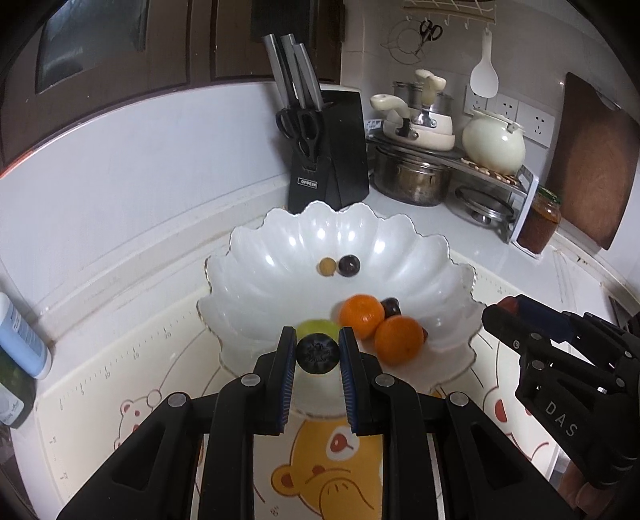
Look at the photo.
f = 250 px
The point at [462, 126] lies at roughly 48.9 centimetres from the camera.
The image puts the point at [125, 393] at a depth of 17.8 centimetres.
Seen from the camera, of the point at [370, 259] and the point at [294, 195] the further one is the point at [294, 195].
Of the point at [155, 195] and the point at [191, 254], the one in front from the camera's view is the point at [155, 195].
The point at [459, 332] sits 20.3 centimetres from the camera.
